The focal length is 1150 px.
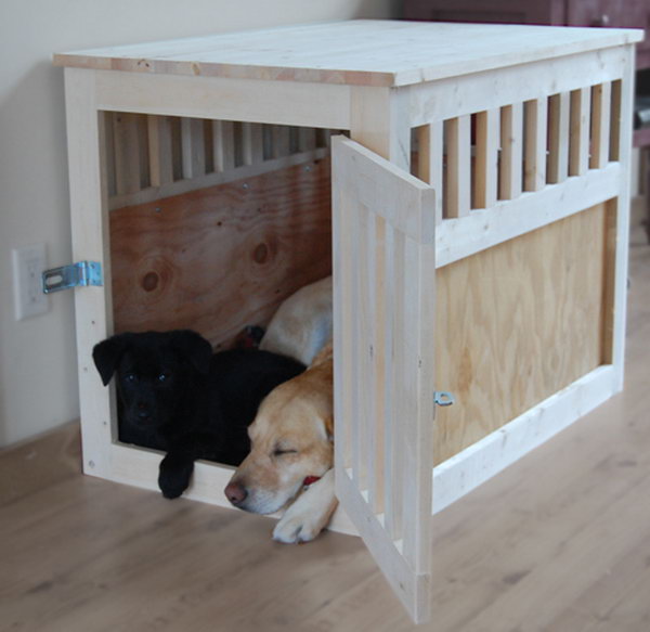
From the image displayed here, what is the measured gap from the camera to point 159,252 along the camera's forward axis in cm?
191

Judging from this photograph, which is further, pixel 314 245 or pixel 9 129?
pixel 314 245

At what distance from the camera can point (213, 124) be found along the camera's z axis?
78.4 inches

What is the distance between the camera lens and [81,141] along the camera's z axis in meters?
1.67

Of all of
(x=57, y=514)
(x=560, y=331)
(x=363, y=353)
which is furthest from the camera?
(x=560, y=331)

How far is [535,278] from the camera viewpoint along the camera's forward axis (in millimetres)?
1869

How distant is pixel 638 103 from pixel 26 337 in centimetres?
160

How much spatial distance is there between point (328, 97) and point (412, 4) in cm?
107

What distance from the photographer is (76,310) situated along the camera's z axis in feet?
5.71

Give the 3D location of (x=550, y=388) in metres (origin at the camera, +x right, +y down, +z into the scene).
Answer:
(0.39, 0.12, 1.97)

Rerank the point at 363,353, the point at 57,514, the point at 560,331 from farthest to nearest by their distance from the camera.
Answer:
1. the point at 560,331
2. the point at 57,514
3. the point at 363,353

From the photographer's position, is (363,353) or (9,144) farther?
(9,144)

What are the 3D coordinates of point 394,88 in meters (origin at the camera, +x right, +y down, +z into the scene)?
(0.09, -0.28, 1.41)

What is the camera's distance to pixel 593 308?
206cm

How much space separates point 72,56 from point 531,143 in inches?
27.7

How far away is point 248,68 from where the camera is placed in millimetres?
1504

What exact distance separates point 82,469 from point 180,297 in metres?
0.35

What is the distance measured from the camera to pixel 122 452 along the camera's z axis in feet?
5.77

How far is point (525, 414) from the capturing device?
6.18 ft

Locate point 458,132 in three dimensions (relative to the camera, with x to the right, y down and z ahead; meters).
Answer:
(0.19, -0.26, 1.60)

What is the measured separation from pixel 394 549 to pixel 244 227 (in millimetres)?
957

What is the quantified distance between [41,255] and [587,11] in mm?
1228

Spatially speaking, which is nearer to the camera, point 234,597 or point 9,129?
point 234,597
